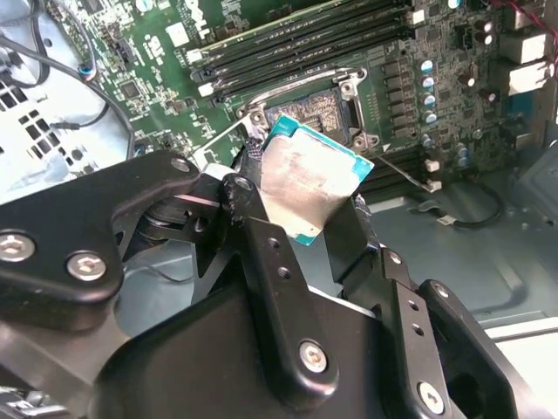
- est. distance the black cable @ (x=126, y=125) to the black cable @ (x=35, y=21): 86mm.
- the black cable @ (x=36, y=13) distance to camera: 226mm.
